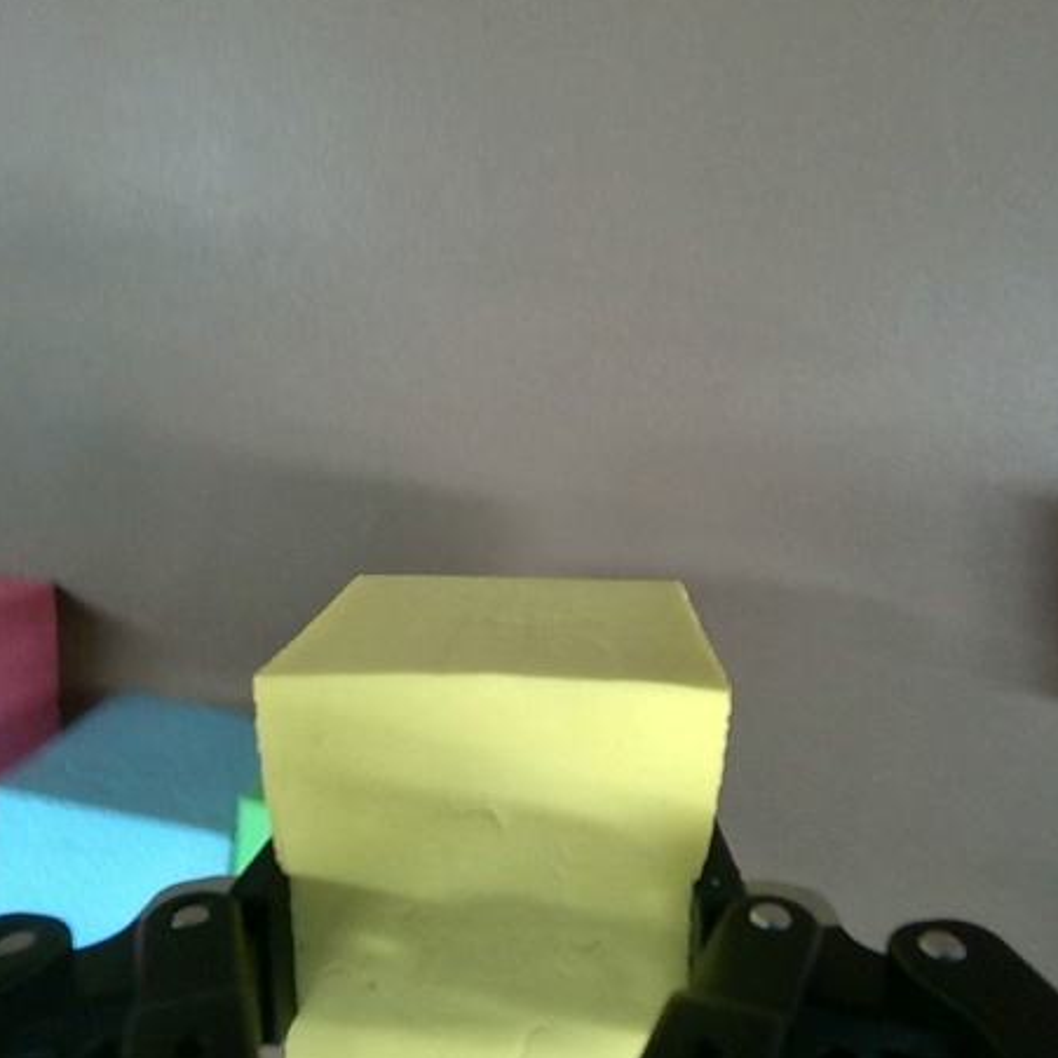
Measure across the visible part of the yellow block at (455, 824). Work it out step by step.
True span ~ 5.9 cm
Edge pixels: (275, 824), (711, 824)
Span in pixels = 711 - 275 = 436 px
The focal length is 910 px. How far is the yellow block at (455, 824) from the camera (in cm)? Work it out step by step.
Depth = focal length * true span / span in pixels = 910 * 5.9 / 436 = 12.3 cm
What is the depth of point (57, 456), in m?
0.261
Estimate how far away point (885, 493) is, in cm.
24.9
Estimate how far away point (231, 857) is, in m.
0.215
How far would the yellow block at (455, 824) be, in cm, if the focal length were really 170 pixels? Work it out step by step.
Depth = focal length * true span / span in pixels = 170 * 5.9 / 436 = 2.3 cm
